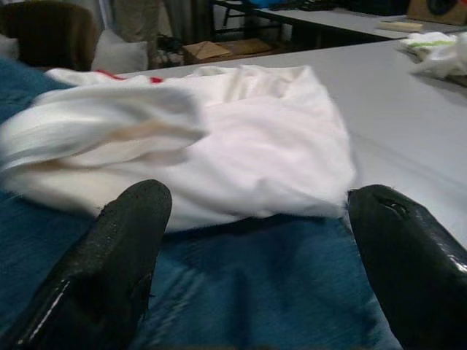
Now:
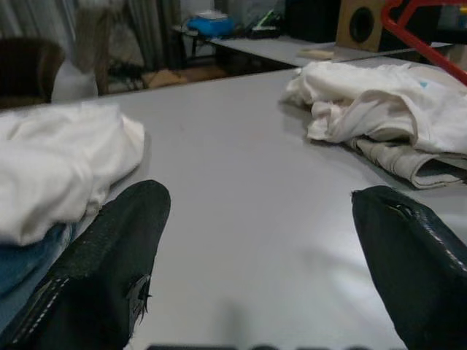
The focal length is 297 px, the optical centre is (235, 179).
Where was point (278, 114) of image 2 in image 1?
[428, 87]
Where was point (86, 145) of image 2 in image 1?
[323, 110]
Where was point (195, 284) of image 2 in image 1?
out of view
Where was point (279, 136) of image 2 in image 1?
[456, 109]
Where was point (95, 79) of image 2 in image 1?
[146, 48]
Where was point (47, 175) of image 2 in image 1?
[339, 141]
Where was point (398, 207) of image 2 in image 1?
on the gripper
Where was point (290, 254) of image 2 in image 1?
out of view
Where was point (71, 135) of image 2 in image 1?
[304, 97]
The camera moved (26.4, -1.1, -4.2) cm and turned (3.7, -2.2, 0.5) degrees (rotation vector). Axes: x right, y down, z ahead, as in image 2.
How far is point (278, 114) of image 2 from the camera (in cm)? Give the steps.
Same point in image 1: (428, 87)
Lens distortion: small
Corrected for the turn = (428, 87) rotated by (-3.7, 2.2, -0.5) degrees = (440, 104)
Shift in x = 440 - 278 = 162 px
Pixels from centre = 440 - 235 = 205 px
Depth = (focal length * move right - pixels from centre * move ahead) / shift = (297 * 26.4 - 205 * (-4.2)) / 162 = (7840.8 - (-861)) / 162 = 8701.8 / 162 = 53.7 cm
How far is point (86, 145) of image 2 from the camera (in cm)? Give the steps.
Same point in image 1: (323, 110)
Lens distortion: small
Corrected for the turn = (323, 110) rotated by (-3.7, 2.2, -0.5) degrees = (334, 128)
Shift in x = 334 - 86 = 248 px
Pixels from centre = 334 - 235 = 99 px
Depth = (focal length * move right - pixels from centre * move ahead) / shift = (297 * 26.4 - 99 * (-4.2)) / 248 = (7840.8 - (-415.8)) / 248 = 8256.6 / 248 = 33.3 cm
